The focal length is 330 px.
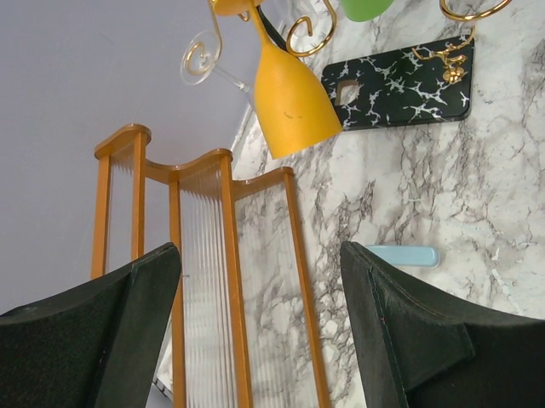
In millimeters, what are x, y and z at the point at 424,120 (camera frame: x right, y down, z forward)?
(237, -141, 529)

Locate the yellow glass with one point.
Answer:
[289,97]

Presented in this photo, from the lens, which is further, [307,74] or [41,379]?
[307,74]

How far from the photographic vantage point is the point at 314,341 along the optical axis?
0.539m

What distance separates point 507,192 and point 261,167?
444mm

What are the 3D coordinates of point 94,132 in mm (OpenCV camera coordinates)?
(-305, -129, 559)

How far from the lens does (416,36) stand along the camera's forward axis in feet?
1.921

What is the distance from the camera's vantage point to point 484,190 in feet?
1.543

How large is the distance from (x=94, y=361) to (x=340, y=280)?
51.2 centimetres

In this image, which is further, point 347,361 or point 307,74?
point 347,361

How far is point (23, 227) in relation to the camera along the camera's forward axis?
0.517m

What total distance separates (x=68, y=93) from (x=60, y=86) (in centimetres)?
1.4

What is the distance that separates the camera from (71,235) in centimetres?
57.4

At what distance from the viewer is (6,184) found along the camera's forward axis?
0.487m

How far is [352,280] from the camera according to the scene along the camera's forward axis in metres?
0.131

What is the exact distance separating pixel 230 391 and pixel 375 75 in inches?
25.03

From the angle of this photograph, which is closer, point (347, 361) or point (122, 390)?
point (122, 390)

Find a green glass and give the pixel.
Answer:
(366,9)

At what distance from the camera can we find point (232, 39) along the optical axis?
71.9 centimetres
